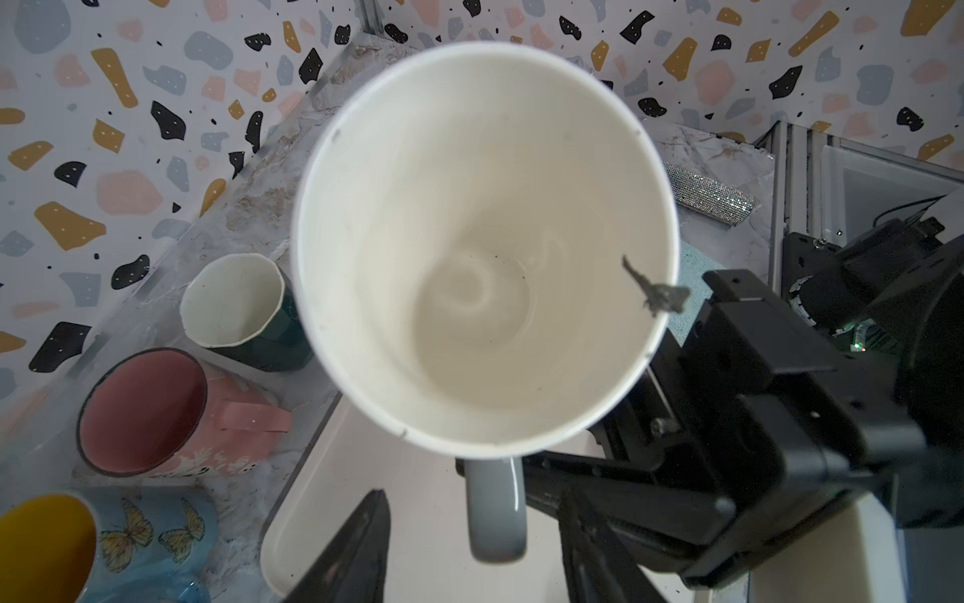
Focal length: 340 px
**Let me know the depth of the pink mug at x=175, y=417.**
~12.0 in

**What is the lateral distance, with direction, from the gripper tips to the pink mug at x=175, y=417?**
Left 10.6 in

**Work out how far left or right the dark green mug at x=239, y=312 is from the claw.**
Left 8.8 in

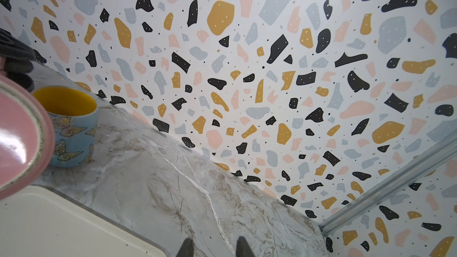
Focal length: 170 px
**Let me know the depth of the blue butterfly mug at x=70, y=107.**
~12.5 in

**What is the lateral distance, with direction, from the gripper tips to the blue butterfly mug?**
Left 10.4 in

